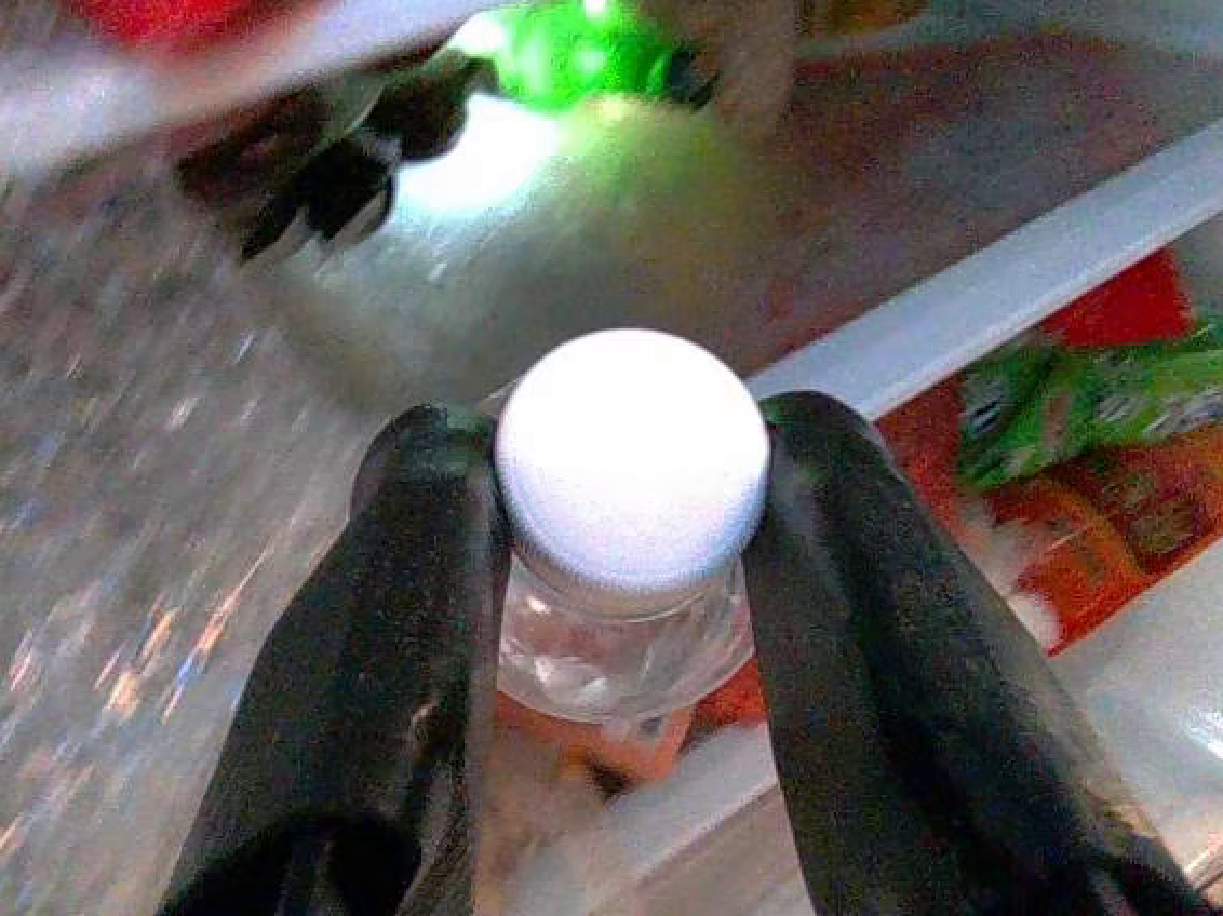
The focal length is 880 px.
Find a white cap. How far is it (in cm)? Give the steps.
Pixel: (629, 463)
Opposite edges: (632, 329), (632, 614)
Span in the image = 614 − 329 = 285 px
Physical span ≈ 3.0 cm
Depth = focal length × physical span / span in the image = 880 × 3.0 / 285 = 9.3 cm
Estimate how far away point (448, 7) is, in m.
0.128
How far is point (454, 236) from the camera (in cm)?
41.2
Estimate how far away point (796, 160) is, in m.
0.417
